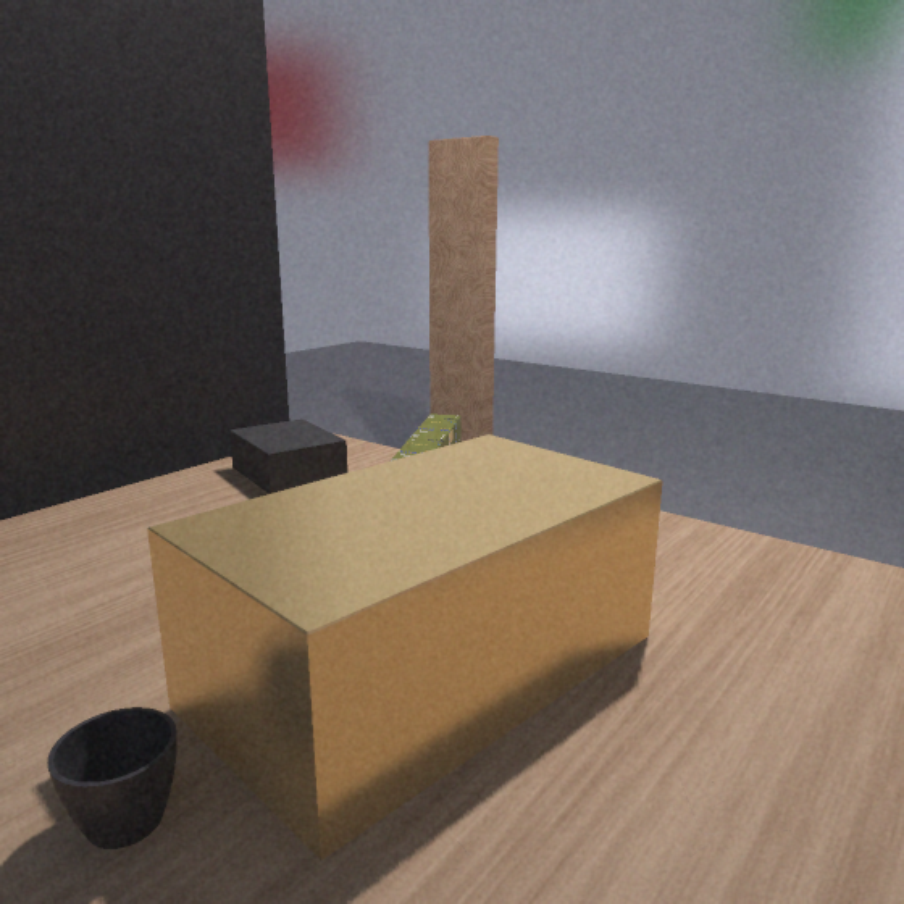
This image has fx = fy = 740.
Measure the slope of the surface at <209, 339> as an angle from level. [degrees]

90

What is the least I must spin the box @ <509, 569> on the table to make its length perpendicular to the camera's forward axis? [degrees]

44

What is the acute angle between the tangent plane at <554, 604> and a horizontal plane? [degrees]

90

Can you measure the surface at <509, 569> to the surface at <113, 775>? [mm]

197

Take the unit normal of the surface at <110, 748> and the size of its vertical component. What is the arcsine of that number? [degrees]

12

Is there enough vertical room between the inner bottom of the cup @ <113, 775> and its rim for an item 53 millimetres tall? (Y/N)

N

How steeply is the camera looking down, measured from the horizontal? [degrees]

17

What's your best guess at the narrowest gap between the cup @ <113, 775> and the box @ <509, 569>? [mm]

23

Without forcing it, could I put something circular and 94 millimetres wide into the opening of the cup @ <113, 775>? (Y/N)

N

